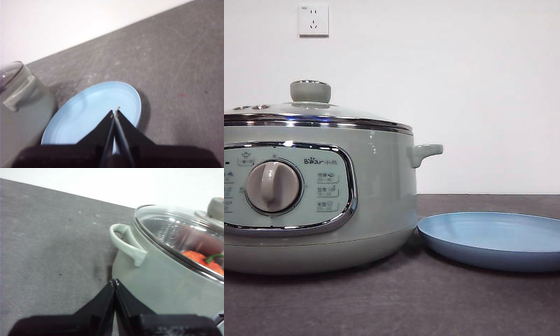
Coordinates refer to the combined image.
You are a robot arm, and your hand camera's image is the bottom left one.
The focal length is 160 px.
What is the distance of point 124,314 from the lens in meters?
0.083

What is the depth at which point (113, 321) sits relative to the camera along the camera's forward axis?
24.2cm

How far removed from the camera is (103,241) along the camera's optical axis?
44.0 centimetres

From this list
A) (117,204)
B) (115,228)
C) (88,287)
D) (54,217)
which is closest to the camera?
(115,228)

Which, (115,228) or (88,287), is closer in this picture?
(115,228)

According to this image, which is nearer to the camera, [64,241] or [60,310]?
[60,310]

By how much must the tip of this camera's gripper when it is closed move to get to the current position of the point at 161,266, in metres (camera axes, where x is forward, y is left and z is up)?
(0.047, -0.053, 0.011)

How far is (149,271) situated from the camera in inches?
7.54

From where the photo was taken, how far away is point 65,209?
1.803ft

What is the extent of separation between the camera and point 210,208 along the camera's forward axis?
0.747 ft

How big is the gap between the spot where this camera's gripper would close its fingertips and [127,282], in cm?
9.5

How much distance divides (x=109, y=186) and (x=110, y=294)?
2.360ft

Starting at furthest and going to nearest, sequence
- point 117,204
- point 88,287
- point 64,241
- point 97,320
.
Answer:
point 117,204
point 64,241
point 88,287
point 97,320

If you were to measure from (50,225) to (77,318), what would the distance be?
41.7cm

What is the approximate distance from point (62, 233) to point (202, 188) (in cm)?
75.5

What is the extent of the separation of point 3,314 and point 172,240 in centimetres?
32.5

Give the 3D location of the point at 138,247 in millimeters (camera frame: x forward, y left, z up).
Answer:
(199, -30, 5)

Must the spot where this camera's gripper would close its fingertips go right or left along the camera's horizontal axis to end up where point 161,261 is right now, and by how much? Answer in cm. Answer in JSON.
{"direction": "right", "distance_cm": 5.3}

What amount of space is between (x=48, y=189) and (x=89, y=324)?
2.403 feet

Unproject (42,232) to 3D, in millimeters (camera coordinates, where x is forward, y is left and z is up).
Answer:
(391, 177, 47)

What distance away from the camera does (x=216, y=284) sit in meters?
0.156

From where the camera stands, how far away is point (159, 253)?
180 mm

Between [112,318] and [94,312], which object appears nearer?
[94,312]

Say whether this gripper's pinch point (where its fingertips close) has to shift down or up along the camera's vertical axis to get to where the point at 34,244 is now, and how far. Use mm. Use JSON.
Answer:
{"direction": "up", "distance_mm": 43}

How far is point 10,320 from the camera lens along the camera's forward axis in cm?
20.5

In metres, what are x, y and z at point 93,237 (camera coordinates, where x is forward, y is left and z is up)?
(0.441, 0.058, 0.040)

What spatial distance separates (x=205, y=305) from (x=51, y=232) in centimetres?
36.4
